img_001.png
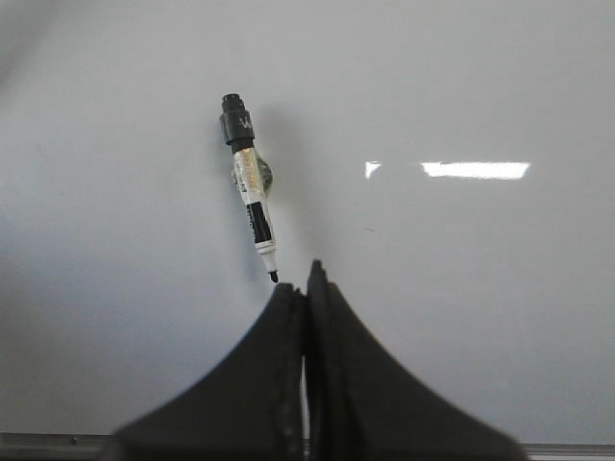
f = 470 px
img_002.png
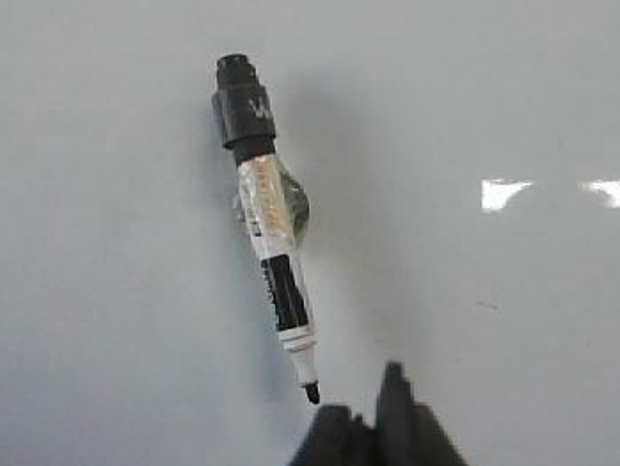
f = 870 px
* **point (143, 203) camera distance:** 36.9 centimeters
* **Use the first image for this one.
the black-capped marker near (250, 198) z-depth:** 33.3 centimeters
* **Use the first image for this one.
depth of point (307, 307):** 11.9 centimeters
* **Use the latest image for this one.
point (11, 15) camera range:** 38.0 centimeters
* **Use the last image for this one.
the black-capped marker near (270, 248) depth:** 33.4 centimeters
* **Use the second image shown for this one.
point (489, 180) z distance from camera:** 35.2 centimeters
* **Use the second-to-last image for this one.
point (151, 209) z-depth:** 36.3 centimeters
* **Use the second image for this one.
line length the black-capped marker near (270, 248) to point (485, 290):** 8.9 centimeters
